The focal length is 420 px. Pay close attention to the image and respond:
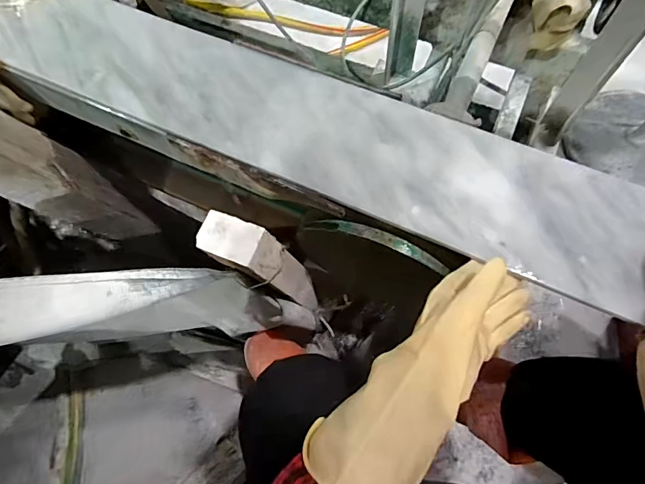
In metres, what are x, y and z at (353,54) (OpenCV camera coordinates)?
(0.115, -0.677, 1.497)

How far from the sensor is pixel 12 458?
1.100 meters

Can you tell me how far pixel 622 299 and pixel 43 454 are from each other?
51.83 inches

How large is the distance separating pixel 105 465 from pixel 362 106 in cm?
107.7

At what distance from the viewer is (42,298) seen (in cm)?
57.1

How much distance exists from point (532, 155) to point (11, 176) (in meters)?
0.681

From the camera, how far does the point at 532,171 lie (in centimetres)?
45.4

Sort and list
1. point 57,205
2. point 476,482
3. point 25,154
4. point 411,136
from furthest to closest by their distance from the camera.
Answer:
point 476,482, point 57,205, point 25,154, point 411,136

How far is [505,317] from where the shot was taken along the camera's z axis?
413 millimetres

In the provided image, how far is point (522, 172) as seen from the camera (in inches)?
17.93

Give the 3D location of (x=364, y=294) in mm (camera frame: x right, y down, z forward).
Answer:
(82, 100, 804)

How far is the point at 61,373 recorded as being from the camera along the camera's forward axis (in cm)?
111.4

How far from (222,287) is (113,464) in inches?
29.86

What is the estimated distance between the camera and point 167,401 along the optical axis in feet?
3.709

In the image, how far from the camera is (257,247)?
0.480 meters

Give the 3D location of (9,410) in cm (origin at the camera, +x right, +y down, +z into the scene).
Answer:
(-81.4, 43.7, 114.9)

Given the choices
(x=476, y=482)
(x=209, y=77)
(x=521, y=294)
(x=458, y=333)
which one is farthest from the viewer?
(x=476, y=482)

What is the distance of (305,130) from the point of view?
49.9cm

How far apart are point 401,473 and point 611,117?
147.5 cm

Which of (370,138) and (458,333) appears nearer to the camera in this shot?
(458,333)

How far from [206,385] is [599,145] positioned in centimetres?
137.0

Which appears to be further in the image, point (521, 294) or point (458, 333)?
point (521, 294)

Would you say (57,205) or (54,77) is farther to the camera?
(57,205)
